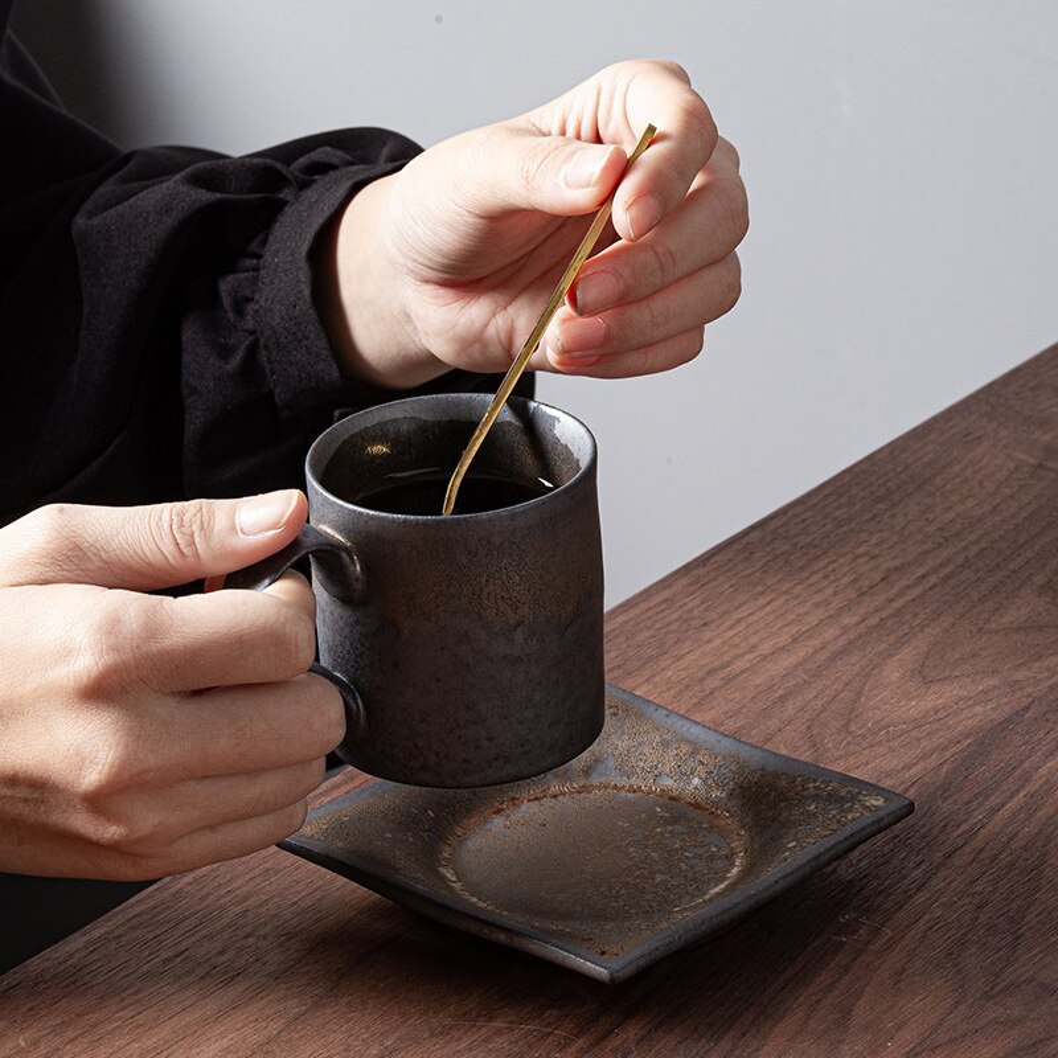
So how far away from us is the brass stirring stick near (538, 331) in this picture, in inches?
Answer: 25.1 inches.
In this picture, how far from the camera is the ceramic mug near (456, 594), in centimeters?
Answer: 58.5 centimeters.
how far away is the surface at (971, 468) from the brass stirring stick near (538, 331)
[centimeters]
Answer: 26.7 centimeters.
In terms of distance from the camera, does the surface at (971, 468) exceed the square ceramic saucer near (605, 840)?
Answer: Yes.
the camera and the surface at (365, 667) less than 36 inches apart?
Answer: Yes.
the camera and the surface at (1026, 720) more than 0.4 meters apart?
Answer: Yes.
